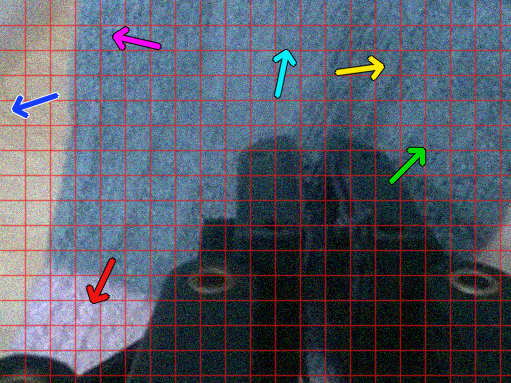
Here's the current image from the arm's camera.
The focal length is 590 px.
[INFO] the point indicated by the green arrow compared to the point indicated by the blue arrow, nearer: the point indicated by the green arrow
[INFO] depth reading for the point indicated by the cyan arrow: 0.11 m
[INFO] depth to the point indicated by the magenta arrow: 0.12 m
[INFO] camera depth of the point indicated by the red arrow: 0.11 m
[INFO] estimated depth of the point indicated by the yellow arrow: 0.10 m
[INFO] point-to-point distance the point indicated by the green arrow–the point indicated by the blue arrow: 0.19 m
